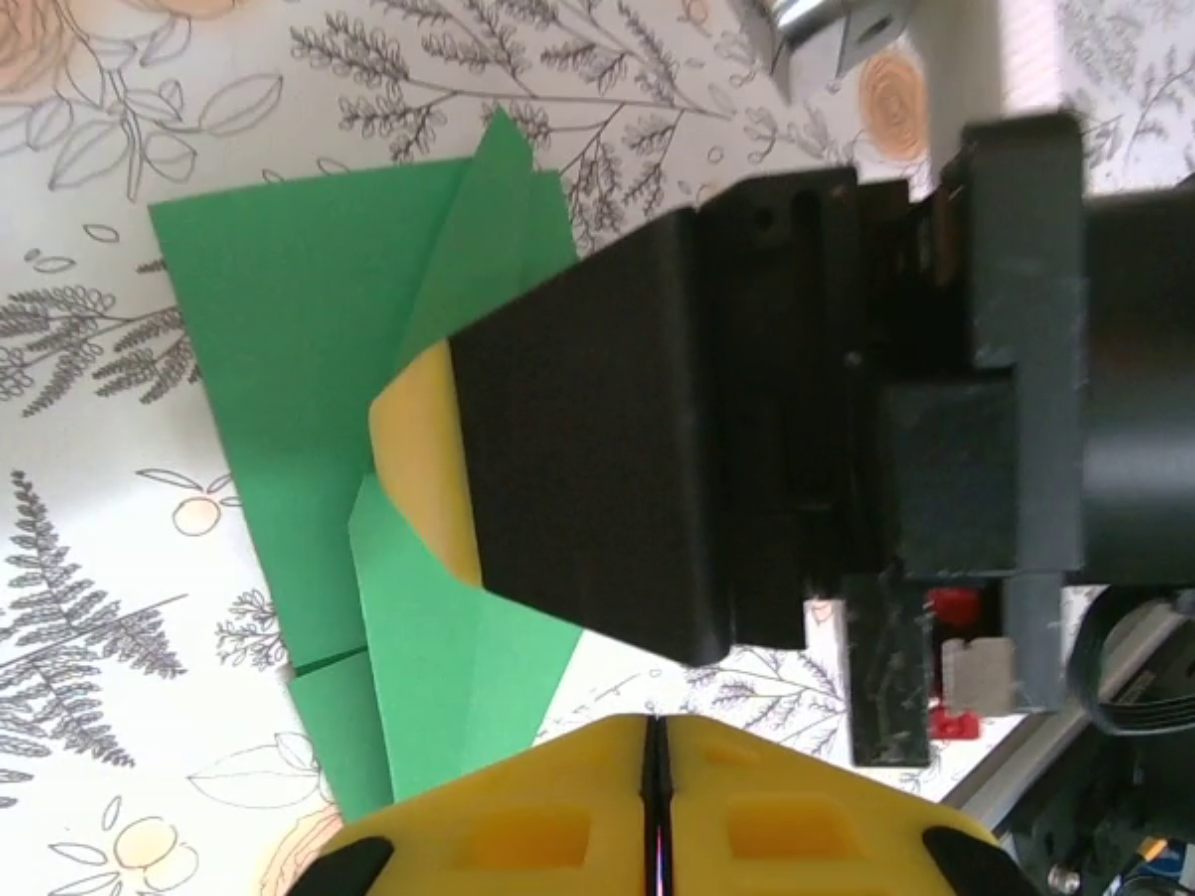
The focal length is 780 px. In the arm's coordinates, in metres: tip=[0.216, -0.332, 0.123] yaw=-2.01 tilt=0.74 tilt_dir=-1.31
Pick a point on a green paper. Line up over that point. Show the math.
Green paper: at (333, 696)
Going straight down, the gripper lands at: (406, 621)
Error right in the picture ~ -0.014 m
Error up in the picture ~ -0.017 m
Picture right, in the arm's axes = (cos(yaw), sin(yaw)) = (cos(-2.01), sin(-2.01)) = (-0.425, -0.905)
Picture up, in the arm's axes = (-sin(yaw), cos(yaw)) = (0.905, -0.425)
Move = error right * picture right + error up * picture up = -0.014 * (-0.425, -0.905) + (-0.017) * (0.905, -0.425) = (-0.009, 0.020) m
New position = tip + move = (0.216, -0.332) + (-0.009, 0.020) = (0.207, -0.312) m
Distance to move = sqrt((-0.009)**2 + 0.020**2) = 0.022 m
Lined up before the move (within 0.02 m)? 0.022 >= 0.02, so no
